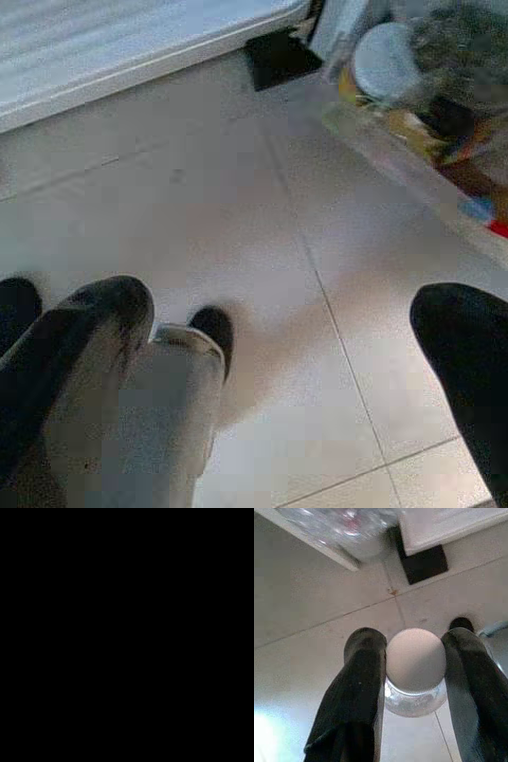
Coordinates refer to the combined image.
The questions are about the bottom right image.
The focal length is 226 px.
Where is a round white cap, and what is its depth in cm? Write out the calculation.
Pixel: (415, 656)
Opposite edges: (416, 628), (416, 692)
Apparent size = 692 - 628 = 64 px
Actual size ~ 2.6 cm
Distance from the camera = focal length * actual size / apparent size = 226 * 2.6 / 64 = 9.2 cm
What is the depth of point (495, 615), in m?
0.60
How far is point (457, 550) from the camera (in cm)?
59.2
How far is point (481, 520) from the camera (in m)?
0.51
